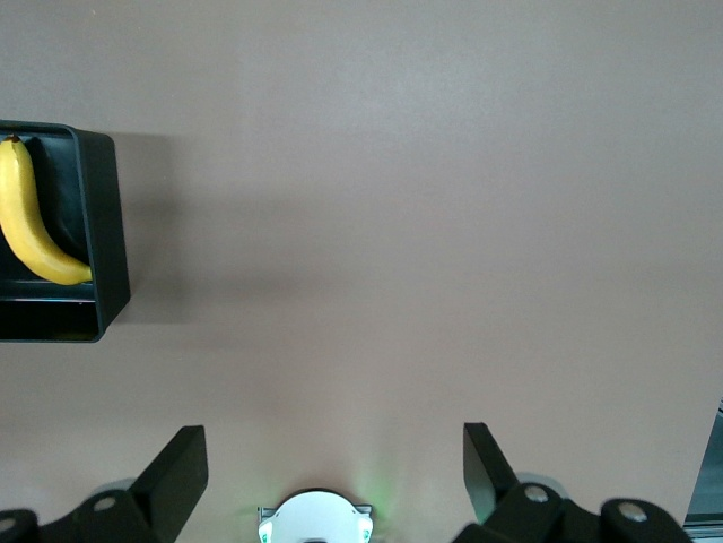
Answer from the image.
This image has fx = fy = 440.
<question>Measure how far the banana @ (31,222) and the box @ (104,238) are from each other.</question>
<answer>Around 99 mm</answer>
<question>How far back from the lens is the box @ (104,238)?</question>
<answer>Around 510 mm</answer>
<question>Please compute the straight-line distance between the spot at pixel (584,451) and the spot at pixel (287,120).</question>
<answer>Around 708 mm</answer>
